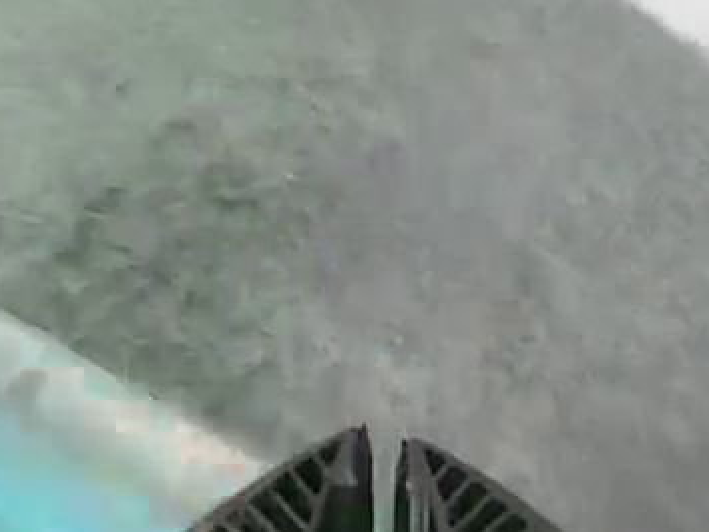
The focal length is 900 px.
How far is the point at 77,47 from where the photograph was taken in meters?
0.391

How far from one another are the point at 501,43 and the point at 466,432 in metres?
0.194

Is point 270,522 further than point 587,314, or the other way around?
point 587,314

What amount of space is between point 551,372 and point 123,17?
23.4cm

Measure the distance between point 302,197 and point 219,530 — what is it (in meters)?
0.282

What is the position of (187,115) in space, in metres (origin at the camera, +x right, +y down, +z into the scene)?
(-0.068, -0.062, 0.388)

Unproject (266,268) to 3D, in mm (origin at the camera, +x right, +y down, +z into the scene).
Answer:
(-35, 1, 367)

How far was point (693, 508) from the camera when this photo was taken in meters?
0.361

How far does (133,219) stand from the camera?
0.365 metres

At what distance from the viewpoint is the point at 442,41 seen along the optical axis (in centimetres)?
43.0

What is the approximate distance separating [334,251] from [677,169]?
17.8 cm

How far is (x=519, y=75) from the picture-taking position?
431 mm

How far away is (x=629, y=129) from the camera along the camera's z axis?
1.416ft

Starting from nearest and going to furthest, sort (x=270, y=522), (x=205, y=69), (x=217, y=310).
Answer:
(x=270, y=522) < (x=217, y=310) < (x=205, y=69)

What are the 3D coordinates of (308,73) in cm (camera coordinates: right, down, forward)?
(-2.0, -8.5, 40.8)

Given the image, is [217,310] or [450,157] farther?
[450,157]

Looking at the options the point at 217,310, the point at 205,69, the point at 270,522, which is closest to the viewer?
the point at 270,522

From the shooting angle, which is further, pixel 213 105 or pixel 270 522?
pixel 213 105

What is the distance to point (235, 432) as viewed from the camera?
1.115 feet

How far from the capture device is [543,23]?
44.6 cm

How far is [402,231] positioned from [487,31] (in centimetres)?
12.0

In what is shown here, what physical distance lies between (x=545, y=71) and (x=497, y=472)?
7.81 inches

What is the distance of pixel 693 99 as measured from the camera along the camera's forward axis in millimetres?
448
